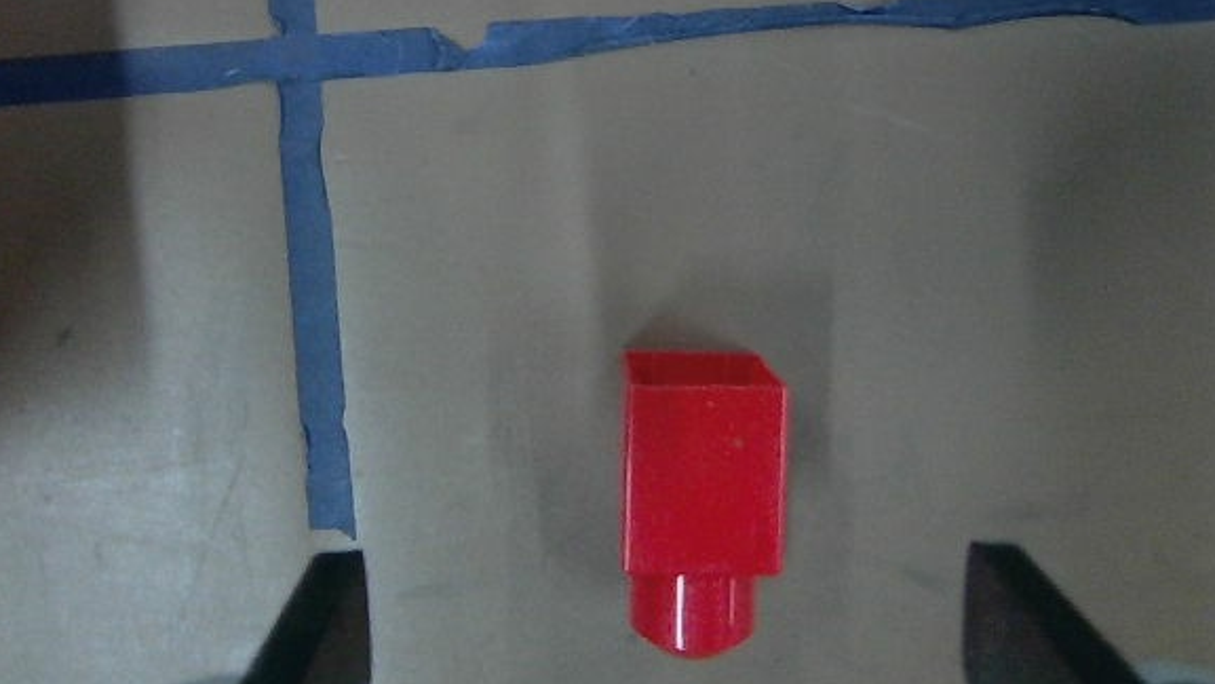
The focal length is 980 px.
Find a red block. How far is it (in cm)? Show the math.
Location: (703, 448)
Edge pixels: (698, 657), (708, 353)
Span in the image = √((708 - 698)² + (657 - 353)²) = 304 px
Actual span ≈ 6.0 cm
Depth = focal length × actual span / span in the image = 980 × 6.0 / 304 = 19.3 cm
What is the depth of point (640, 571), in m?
0.187
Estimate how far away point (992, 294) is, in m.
0.216
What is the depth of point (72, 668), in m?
0.218
